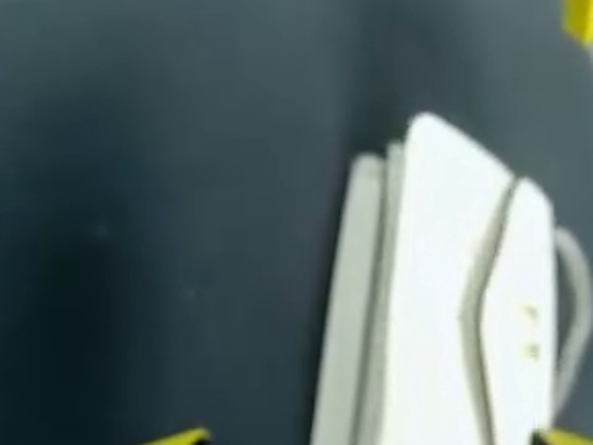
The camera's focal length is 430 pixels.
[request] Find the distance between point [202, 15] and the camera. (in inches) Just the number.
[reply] 11
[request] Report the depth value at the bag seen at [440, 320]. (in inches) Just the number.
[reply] 7
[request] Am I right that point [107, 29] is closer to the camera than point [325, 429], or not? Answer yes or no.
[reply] No
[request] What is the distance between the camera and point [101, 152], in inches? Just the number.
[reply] 8
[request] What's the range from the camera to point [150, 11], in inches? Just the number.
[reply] 10
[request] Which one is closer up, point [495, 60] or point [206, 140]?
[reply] point [206, 140]
